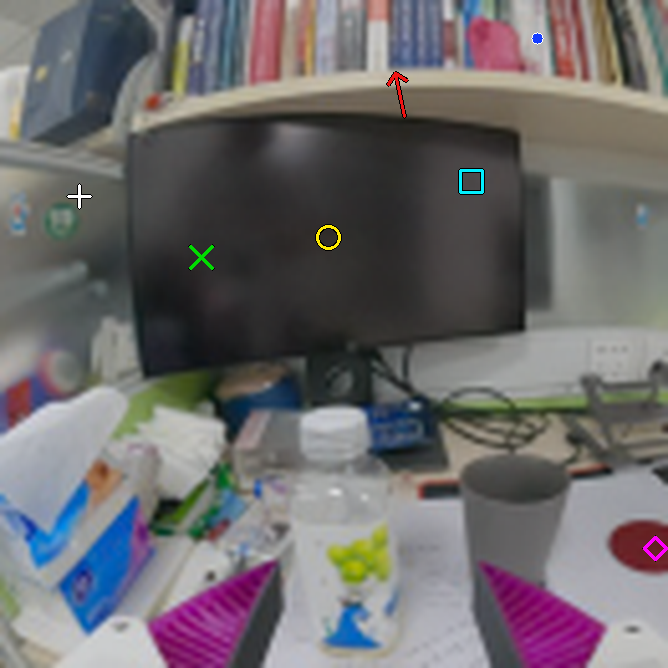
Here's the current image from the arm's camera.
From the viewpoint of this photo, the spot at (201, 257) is 551 mm away.
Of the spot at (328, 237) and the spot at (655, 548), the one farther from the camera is the spot at (328, 237).
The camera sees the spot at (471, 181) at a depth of 612 mm.
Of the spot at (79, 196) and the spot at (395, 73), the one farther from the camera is the spot at (79, 196).
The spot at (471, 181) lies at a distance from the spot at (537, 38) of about 264 mm.
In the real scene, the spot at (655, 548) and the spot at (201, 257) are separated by 595 mm, point to point.
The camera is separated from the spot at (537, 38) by 492 mm.
